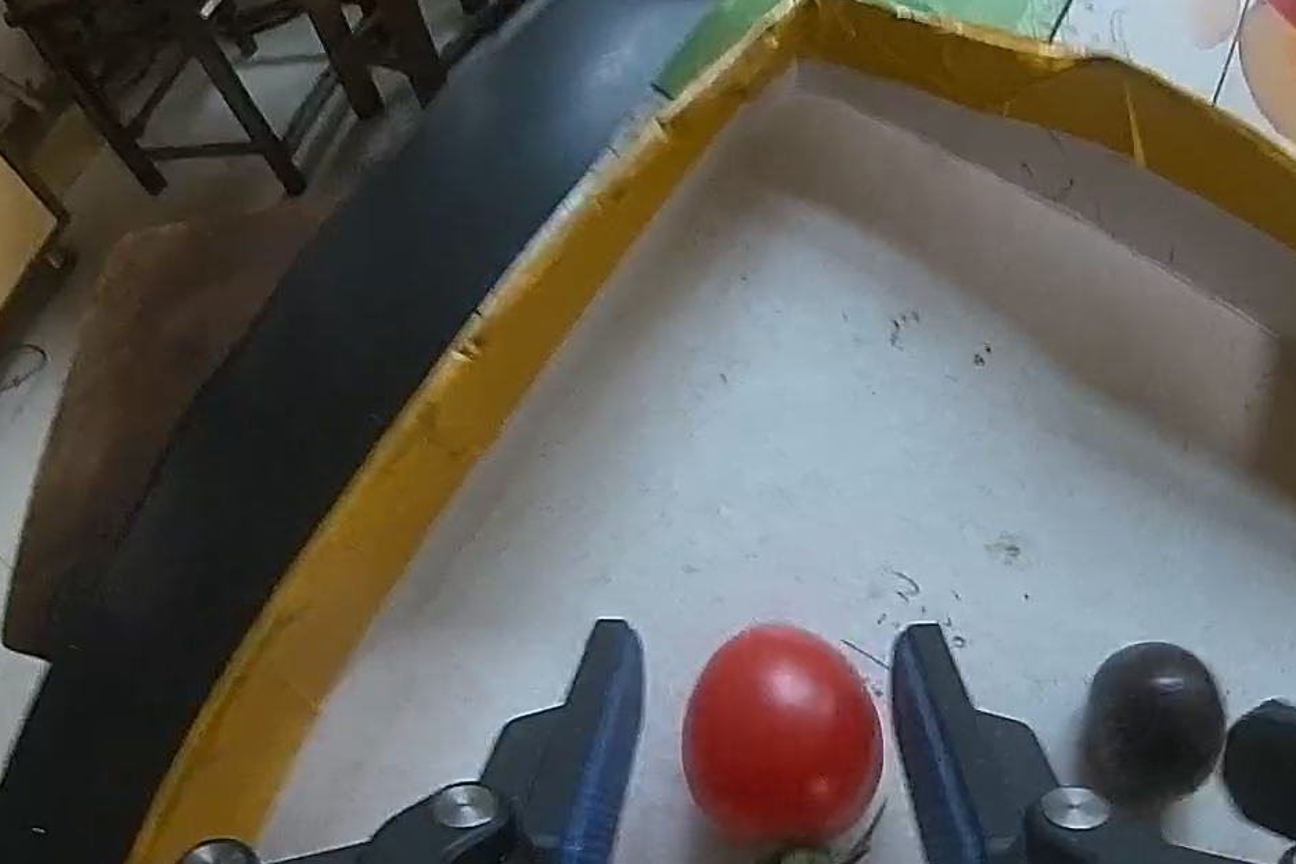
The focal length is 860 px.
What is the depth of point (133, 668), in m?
0.148
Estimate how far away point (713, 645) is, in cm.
14.7
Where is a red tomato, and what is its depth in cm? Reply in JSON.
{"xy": [784, 727], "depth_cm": 10.8}
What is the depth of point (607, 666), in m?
0.109
